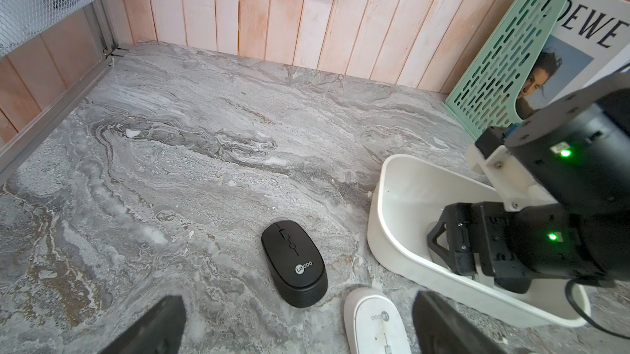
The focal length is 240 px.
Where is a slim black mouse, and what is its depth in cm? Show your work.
Pixel: (296, 263)
Opposite edges: (270, 272), (319, 253)
Span in pixels = sqrt((319 - 270)**2 + (272 - 253)**2) = 53 px
Physical span ~ 5.7 cm
Distance = focal length * physical span / span in pixels = 240 * 5.7 / 53 = 25.8 cm
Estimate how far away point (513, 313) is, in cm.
25.0
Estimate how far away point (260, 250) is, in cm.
29.3
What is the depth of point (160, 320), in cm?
8.0
